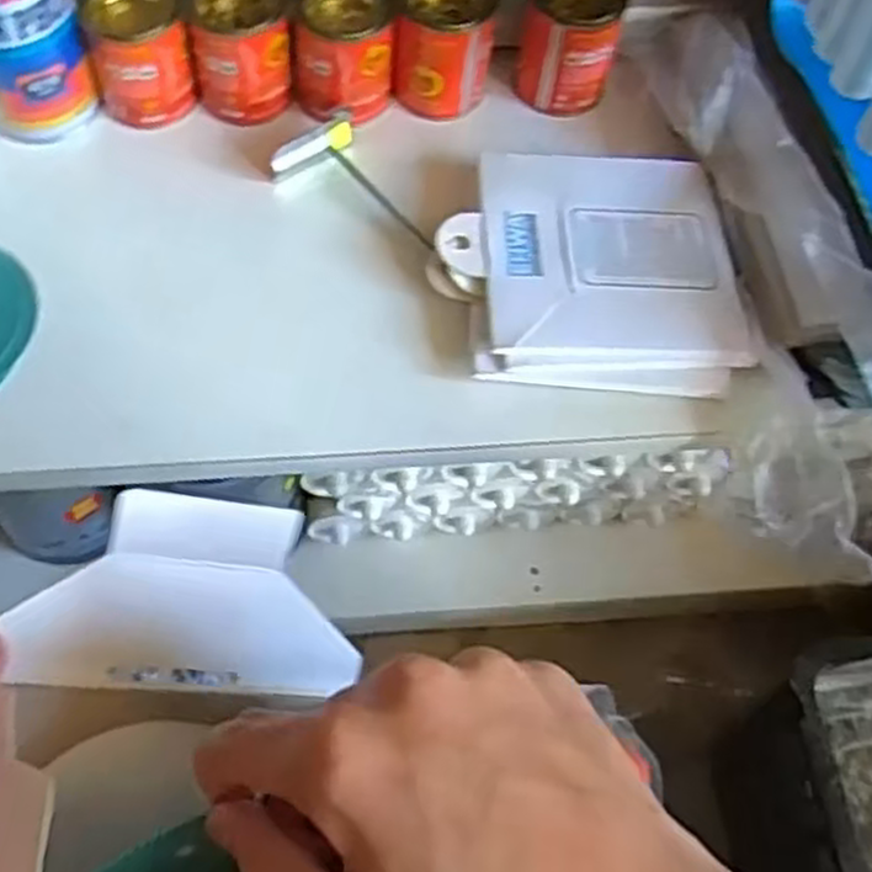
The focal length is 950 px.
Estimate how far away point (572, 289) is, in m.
0.482
